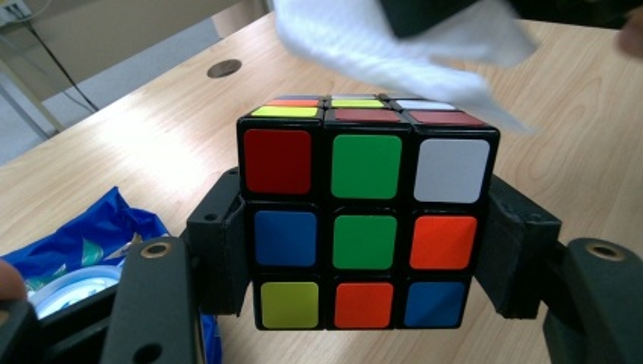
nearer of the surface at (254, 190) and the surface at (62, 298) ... the surface at (254, 190)
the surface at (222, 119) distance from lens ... 0.36 m
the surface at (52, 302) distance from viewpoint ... 0.19 m
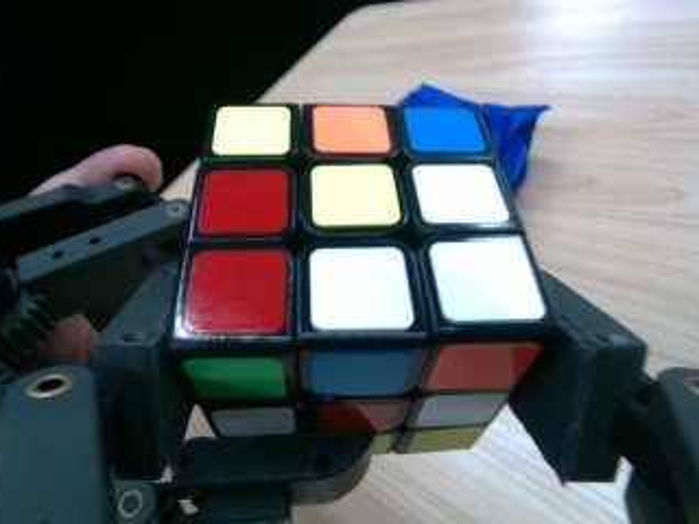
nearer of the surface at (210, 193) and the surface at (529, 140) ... the surface at (210, 193)
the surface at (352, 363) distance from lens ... 0.07 m
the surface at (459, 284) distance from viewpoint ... 0.07 m
